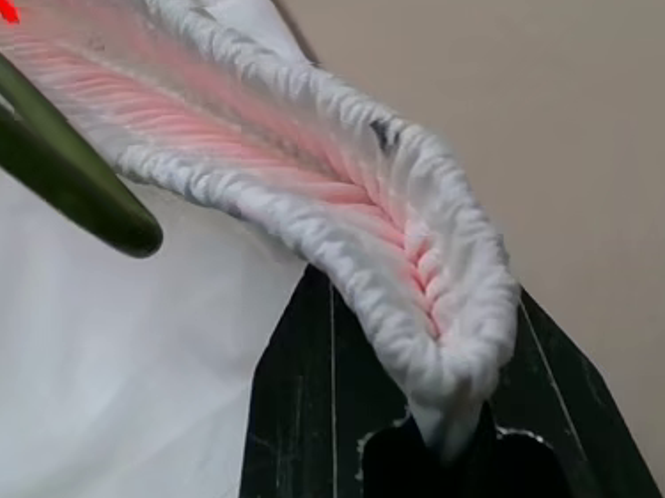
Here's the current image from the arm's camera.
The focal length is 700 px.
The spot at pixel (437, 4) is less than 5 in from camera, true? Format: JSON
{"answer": false}
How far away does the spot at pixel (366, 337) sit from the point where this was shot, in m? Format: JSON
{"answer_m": 0.067}
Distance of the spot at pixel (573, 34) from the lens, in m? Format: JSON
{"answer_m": 0.204}
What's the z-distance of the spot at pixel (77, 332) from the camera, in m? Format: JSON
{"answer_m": 0.190}
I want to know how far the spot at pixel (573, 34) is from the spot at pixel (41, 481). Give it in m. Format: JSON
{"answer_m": 0.189}
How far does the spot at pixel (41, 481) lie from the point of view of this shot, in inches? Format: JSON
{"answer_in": 7.0}
